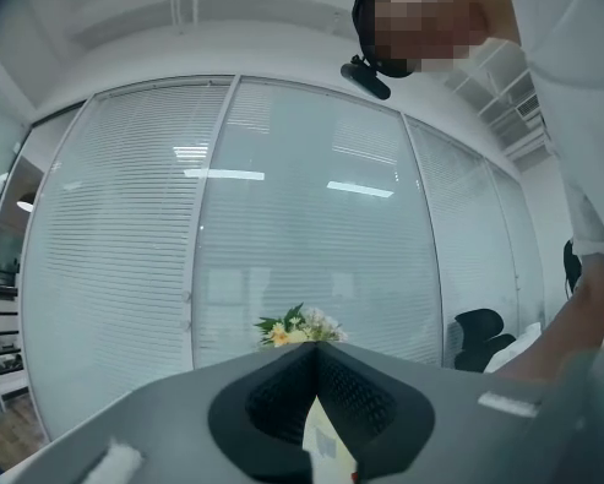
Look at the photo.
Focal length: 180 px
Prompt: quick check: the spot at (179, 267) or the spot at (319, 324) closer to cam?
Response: The spot at (319, 324)

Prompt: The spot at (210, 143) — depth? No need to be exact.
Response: 729mm

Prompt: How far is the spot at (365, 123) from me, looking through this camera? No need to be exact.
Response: 950mm

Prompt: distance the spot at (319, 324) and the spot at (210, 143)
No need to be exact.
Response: 834mm

